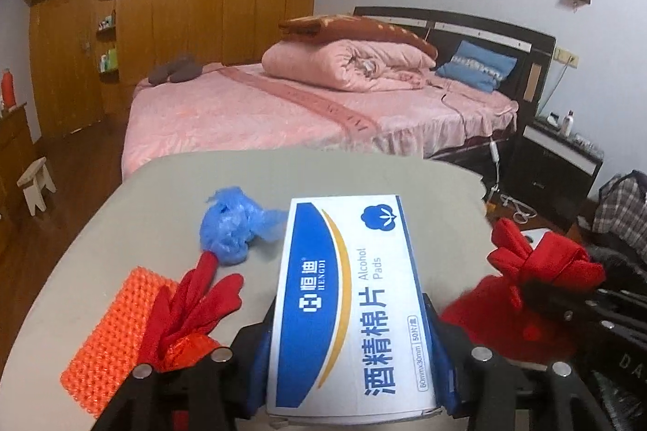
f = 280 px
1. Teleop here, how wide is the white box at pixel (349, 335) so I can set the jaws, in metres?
About 0.053 metres, judging by the image.
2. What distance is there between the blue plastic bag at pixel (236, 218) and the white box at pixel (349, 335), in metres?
That's roughly 0.194 metres.
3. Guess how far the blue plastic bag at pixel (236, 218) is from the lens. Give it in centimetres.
That's 24.6 centimetres.
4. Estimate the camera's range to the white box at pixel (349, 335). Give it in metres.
It's 0.088 metres away.
